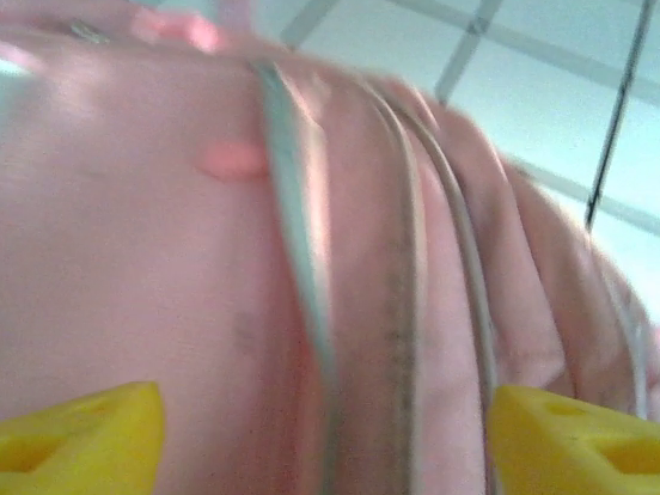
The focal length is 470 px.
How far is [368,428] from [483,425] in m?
0.038

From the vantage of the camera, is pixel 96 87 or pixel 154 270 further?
pixel 96 87

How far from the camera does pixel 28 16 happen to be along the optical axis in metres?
0.205

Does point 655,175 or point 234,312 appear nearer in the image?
point 234,312

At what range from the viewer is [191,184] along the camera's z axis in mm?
168

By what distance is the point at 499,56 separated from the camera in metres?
0.301

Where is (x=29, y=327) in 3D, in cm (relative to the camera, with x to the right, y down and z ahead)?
(-9.2, 2.4, 14.2)

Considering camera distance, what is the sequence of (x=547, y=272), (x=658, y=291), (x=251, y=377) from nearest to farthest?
(x=251, y=377)
(x=547, y=272)
(x=658, y=291)

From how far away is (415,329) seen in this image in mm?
141

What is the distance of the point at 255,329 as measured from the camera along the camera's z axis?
0.146 meters

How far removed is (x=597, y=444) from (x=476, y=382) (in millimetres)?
78

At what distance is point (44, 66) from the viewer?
0.622ft

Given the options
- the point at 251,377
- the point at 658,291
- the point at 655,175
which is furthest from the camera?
the point at 655,175

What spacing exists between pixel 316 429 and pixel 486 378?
56mm

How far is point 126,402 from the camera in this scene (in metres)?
0.081

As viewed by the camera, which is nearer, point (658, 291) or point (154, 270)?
point (154, 270)

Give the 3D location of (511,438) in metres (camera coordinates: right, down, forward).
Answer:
(0.033, 0.035, 0.088)

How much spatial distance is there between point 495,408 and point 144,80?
17.6 cm

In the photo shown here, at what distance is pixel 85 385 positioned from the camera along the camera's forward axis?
0.136 m

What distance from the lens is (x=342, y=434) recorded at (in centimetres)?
13.2

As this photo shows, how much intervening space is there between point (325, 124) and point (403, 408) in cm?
10.1

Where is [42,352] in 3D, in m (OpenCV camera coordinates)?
(-0.086, 0.031, 0.139)
